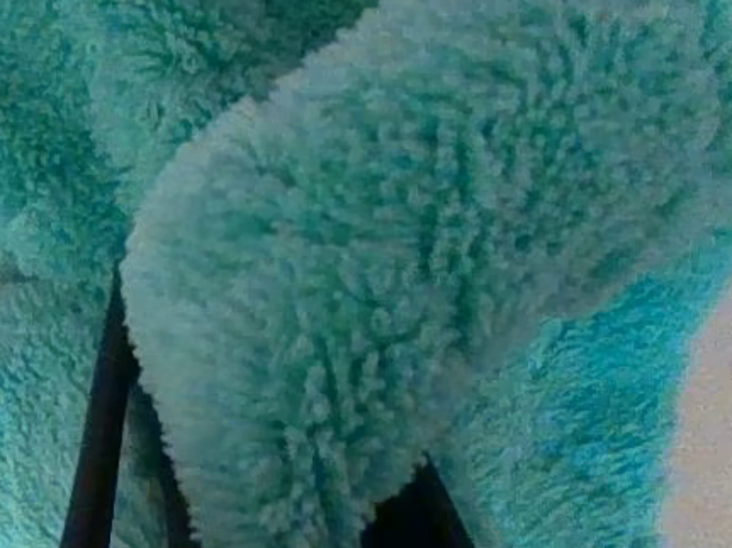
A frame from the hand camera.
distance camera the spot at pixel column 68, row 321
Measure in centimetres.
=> Approximately 12.4 cm
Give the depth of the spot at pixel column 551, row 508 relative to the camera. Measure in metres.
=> Approximately 0.135 m
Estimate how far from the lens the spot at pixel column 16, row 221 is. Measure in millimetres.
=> Approximately 124 mm
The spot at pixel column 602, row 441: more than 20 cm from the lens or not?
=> No
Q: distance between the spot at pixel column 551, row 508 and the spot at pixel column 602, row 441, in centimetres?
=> Approximately 1.0 cm
